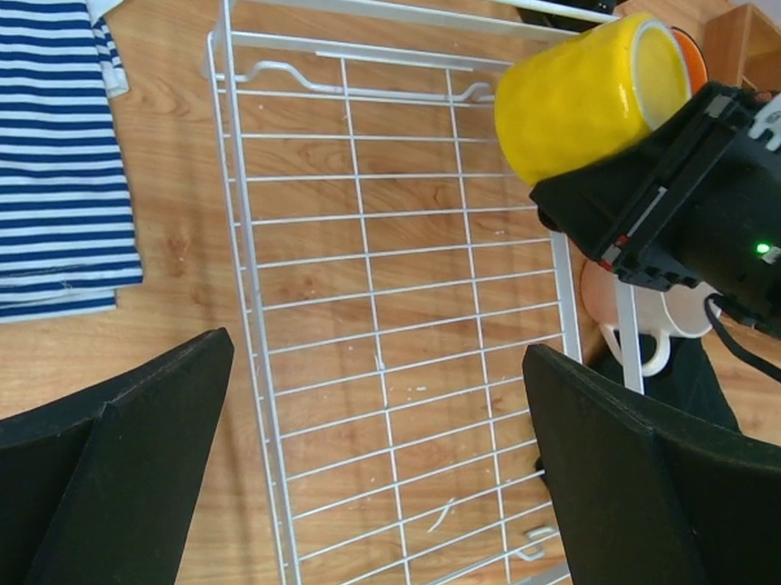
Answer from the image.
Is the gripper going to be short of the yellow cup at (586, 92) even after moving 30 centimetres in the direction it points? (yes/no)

No

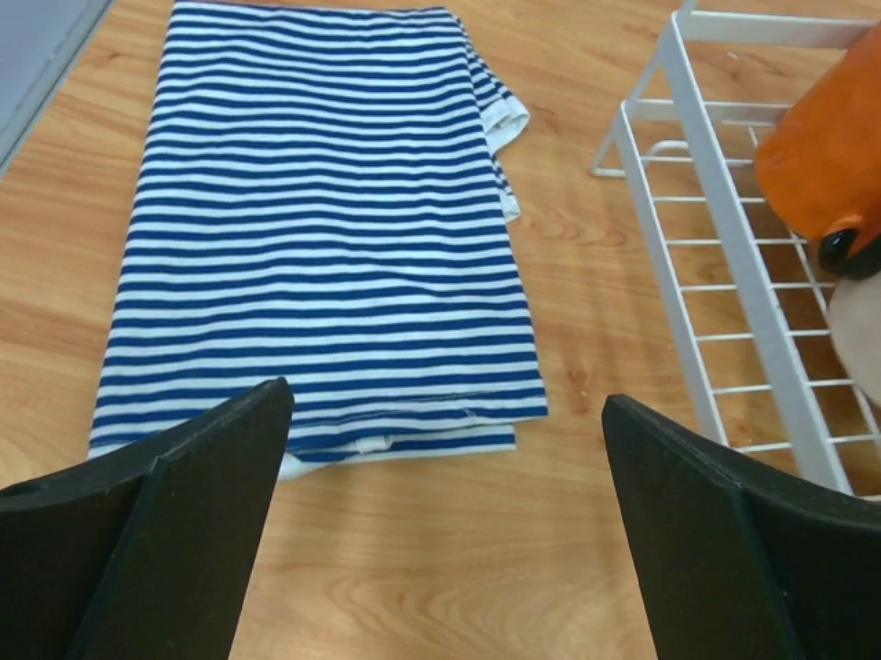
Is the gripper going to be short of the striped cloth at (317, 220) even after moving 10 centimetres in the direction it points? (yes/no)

Yes

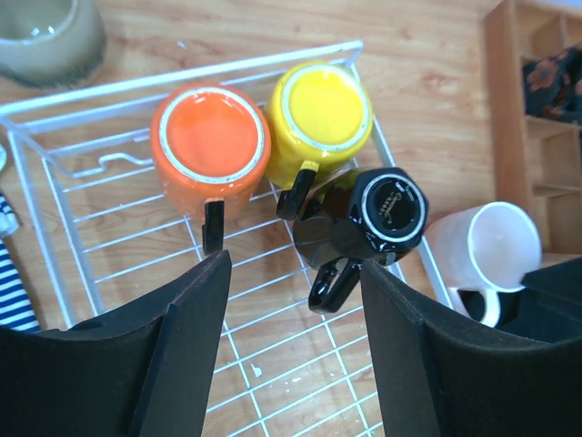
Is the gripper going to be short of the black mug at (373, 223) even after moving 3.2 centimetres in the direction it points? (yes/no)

Yes

